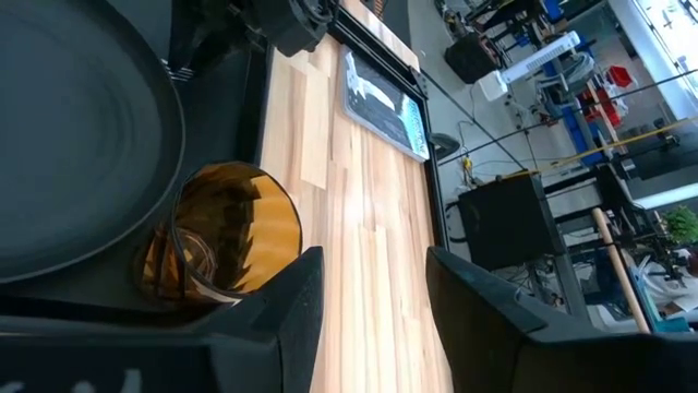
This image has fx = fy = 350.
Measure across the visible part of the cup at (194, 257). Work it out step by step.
Real span ≈ 12.2 cm
Opposite edges: (148, 296), (280, 187)
Span in pixels = √((280 − 148)² + (296 − 187)²) = 171 px
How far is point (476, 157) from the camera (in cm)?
360.5
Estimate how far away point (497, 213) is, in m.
2.49
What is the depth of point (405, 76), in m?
0.75
